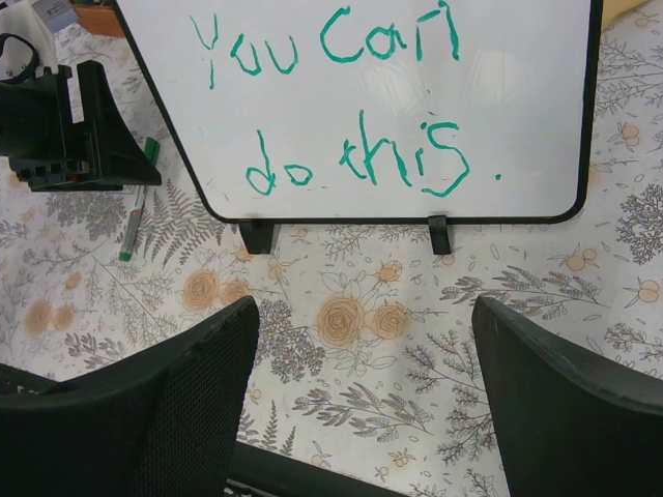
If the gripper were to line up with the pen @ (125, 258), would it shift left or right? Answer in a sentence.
To bring the tool in line with the pen @ (125, 258), nudge it left.
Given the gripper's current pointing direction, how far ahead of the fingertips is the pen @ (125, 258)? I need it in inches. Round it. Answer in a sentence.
The remaining forward travel before the fingers are even with the pen @ (125, 258) is 8 inches.
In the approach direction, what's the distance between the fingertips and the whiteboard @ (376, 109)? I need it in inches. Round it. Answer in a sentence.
Only counting the approach direction, the whiteboard @ (376, 109) is forward of the fingertip plane by 7 inches.
